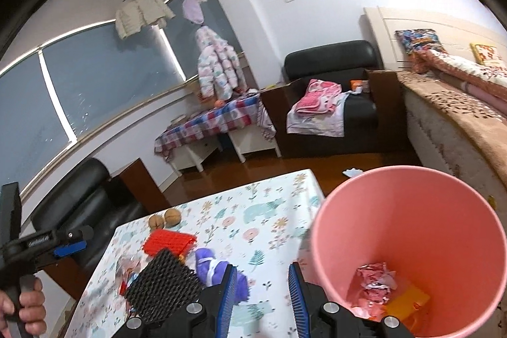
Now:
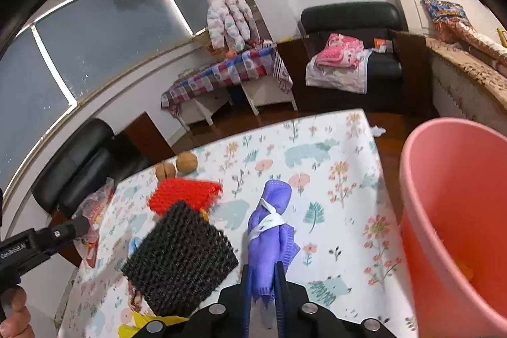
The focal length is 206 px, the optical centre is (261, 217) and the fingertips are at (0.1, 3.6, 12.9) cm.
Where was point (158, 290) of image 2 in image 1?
[149, 309]
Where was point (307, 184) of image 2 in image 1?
[256, 236]
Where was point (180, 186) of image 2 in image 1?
[166, 236]
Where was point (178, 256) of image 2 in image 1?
[163, 286]
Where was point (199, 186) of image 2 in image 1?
[181, 237]
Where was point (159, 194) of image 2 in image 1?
[150, 241]
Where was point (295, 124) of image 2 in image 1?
[254, 186]
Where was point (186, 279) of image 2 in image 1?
[167, 301]
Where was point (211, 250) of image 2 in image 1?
[185, 283]
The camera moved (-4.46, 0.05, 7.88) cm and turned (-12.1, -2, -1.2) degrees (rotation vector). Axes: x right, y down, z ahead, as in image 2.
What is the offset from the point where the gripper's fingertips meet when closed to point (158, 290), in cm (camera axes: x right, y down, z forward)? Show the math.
Match in image 1: (149, 309)
Lens distortion: too large to triangulate
Estimated depth ≈ 15.6 cm
Right of the camera ≈ -9.0 cm
Down from the camera ≈ 6.5 cm
Offset = (right, down, depth) - fingertips = (-9.0, 6.5, 15.6) - (0.1, 3.6, 12.9) = (-9.1, 2.9, 2.7) cm
Between the fingers? no
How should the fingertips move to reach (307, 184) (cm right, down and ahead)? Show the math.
Match in image 1: (256, 236)
Lens distortion: small
With the camera's turn undone = (256, 236) rotated by (12.1, 2, 1.2) degrees = (263, 192)
Shift in x = 263 - 307 = -44 px
Pixels from centre = 263 - 261 = 2 px
Depth = (focal length * move right - pixels from centre * move ahead) / shift = (206 * (-4.46) - 2 * 7.88) / (-44) = (-918.76 - 15.76) / (-44) = -934.52 / (-44) = 21.2 cm
Right of the camera = (x - centre x) * depth / focal length = (307 - 261) * 21.2 / 206 = 4.7 cm
Down from the camera = (y - centre y) * depth / focal length = (184 - 217) * 21.2 / 206 = -3.4 cm
Offset = (right, down, depth) - fingertips = (4.7, -3.4, 21.2) - (0.1, 3.6, 12.9) = (4.6, -7.0, 8.3) cm
Between the fingers? no
